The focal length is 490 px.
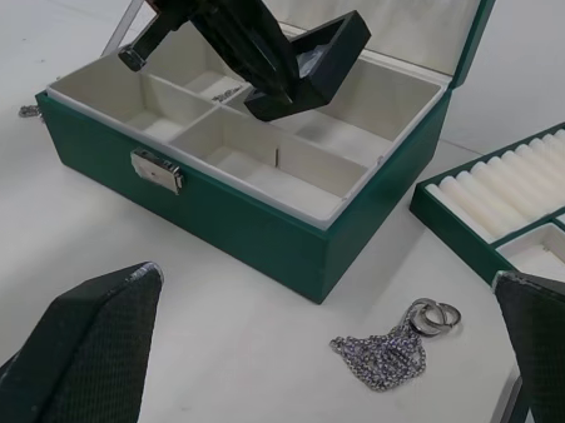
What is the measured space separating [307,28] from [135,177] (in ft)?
0.591

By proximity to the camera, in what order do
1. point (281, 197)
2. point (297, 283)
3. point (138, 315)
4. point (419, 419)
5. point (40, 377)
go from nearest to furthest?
point (40, 377) → point (138, 315) → point (419, 419) → point (297, 283) → point (281, 197)

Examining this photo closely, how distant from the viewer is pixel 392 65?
34.7cm

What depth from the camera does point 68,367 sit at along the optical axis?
6.2cm

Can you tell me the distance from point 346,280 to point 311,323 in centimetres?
3.6

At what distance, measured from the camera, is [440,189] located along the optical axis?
0.309 metres

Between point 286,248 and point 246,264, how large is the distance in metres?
0.042

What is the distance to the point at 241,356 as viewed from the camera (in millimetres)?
243

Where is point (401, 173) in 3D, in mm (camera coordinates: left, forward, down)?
(-72, 299, -23)

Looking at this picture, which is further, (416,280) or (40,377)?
(416,280)

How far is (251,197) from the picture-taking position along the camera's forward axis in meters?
0.252

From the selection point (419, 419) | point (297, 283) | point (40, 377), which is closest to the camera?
point (40, 377)

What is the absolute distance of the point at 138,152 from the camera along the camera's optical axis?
277 mm

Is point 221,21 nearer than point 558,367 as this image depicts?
No

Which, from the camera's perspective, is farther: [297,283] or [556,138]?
[556,138]

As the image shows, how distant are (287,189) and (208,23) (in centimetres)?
11.2

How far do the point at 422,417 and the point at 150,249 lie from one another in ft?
0.586

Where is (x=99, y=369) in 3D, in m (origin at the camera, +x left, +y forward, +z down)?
(0.027, 0.070, 0.023)

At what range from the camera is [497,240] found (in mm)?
276

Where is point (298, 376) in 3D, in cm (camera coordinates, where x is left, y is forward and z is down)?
(-0.8, 23.5, 8.1)

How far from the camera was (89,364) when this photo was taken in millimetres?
67

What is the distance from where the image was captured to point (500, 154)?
33.8 cm

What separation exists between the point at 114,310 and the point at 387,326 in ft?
0.660
